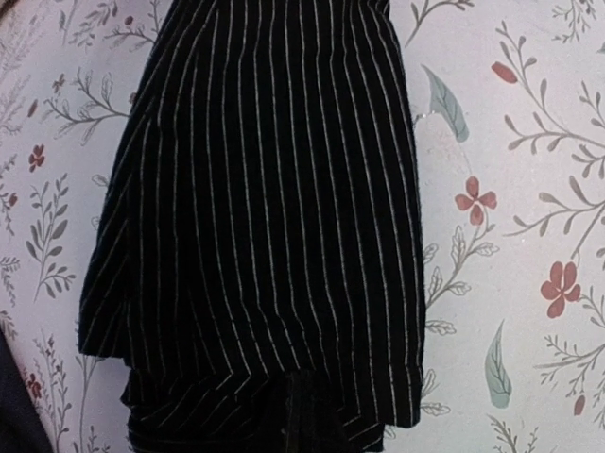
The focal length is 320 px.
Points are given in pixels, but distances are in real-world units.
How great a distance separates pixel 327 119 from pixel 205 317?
0.251 feet

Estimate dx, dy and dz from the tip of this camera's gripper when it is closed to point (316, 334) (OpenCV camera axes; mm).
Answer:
(5, -16, 3)

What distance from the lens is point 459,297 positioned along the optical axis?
0.093 meters

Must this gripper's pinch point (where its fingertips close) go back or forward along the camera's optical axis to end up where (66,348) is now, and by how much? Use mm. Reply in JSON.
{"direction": "forward", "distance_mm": 24}

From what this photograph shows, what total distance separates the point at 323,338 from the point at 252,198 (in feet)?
0.164

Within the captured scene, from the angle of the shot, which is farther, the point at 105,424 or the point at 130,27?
the point at 130,27

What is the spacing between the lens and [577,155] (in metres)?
0.089

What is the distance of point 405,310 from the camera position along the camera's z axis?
0.093 meters

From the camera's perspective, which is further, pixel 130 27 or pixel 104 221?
pixel 130 27

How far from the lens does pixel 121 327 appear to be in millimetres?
98

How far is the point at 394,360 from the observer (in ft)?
0.299

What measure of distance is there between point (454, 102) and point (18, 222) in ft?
0.719

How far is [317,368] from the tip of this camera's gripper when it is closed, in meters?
0.007

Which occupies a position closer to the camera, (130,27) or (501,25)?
(501,25)

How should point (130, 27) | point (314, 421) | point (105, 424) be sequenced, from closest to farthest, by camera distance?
point (314, 421)
point (105, 424)
point (130, 27)

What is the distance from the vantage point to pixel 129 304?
0.097m

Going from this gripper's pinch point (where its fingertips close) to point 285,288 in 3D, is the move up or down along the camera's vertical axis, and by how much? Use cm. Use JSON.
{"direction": "up", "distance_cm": 3.1}

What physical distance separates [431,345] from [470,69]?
100 mm

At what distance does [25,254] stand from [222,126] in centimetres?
13.2

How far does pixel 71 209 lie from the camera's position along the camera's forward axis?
0.125m

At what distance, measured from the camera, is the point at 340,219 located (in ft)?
0.324

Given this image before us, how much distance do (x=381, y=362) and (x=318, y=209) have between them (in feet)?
0.171

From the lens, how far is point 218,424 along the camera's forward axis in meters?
0.094

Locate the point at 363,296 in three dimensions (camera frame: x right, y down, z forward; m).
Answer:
(0.019, 0.023, 0.095)

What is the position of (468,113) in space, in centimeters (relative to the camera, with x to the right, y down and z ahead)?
(5.9, -3.8, 9.9)

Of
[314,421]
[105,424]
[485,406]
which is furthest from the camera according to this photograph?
[105,424]

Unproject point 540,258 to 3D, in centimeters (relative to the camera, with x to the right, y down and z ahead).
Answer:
(8.2, 1.2, 8.9)
